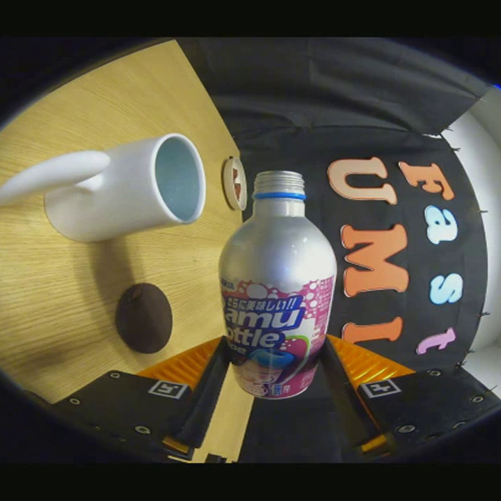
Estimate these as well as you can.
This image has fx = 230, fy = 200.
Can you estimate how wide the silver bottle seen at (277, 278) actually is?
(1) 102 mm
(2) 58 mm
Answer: 2
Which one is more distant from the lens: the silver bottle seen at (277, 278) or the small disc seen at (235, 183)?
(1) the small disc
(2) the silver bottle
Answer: 1
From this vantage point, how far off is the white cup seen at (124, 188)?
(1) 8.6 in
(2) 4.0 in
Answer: 2
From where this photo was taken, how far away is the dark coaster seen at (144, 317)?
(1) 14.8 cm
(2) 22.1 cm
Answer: 2
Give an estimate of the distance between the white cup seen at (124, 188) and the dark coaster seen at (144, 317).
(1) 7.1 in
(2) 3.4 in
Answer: 1
